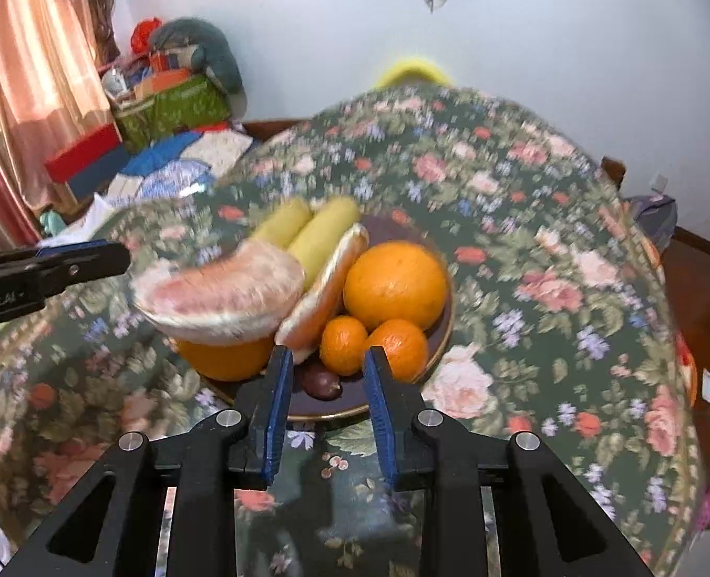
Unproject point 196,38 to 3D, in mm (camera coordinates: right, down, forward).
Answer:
(-717, -1184, 1060)

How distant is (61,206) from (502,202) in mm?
1291

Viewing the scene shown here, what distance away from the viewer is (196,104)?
1255 mm

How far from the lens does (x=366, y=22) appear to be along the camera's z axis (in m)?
1.00

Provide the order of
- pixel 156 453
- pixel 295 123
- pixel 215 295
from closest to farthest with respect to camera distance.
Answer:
pixel 156 453 → pixel 215 295 → pixel 295 123

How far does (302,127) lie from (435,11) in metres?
0.92

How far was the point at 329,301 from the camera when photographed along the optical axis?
188 millimetres

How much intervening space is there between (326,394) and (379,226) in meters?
0.15

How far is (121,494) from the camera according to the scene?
4.4cm

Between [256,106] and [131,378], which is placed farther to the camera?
[256,106]

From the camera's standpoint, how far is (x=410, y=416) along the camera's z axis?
0.08 m

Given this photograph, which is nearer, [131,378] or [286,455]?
[286,455]

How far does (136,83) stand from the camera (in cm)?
112.5

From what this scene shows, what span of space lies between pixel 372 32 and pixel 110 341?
1.40 metres

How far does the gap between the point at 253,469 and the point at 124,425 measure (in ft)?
0.56

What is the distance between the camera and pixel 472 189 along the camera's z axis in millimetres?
350

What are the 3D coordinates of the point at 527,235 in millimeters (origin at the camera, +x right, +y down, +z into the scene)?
(171, -50, 286)

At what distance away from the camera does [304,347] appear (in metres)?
0.17

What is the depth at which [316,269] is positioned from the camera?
0.715ft

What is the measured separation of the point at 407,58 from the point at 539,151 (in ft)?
3.30

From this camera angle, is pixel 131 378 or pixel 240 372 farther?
pixel 131 378

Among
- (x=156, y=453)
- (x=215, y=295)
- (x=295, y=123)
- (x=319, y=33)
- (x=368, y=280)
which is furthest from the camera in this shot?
(x=319, y=33)

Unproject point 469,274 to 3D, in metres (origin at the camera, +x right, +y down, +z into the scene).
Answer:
(0.091, -0.011, 0.247)
